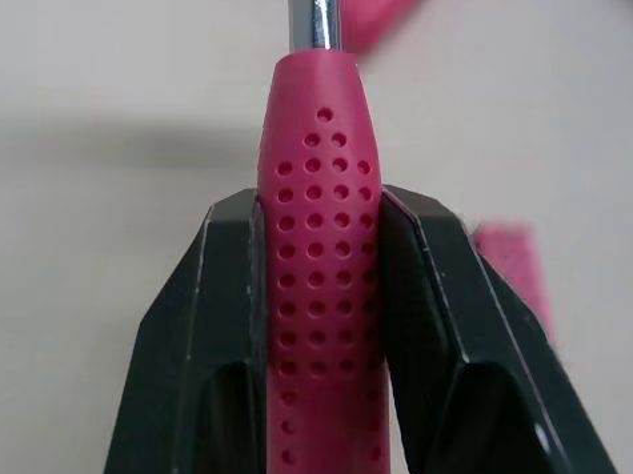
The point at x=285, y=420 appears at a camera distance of 0.080m.
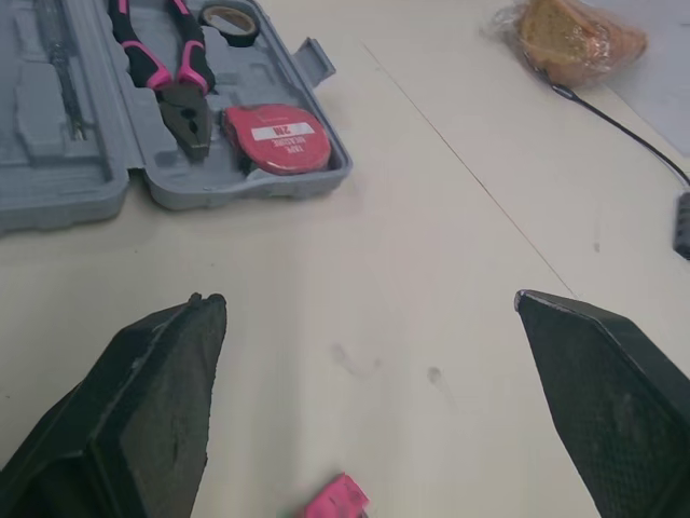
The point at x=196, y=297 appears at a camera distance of 0.088m.
